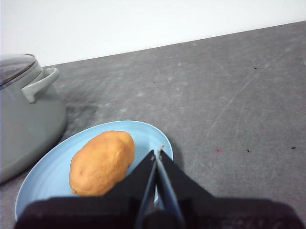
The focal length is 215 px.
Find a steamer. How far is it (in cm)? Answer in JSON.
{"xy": [24, 129], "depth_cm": 30.9}
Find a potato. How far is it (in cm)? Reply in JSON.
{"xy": [101, 162], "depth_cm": 24.5}
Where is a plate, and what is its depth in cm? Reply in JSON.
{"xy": [33, 188], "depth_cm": 28.7}
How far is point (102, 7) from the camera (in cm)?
70.6
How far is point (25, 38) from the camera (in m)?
0.805
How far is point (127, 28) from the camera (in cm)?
73.6
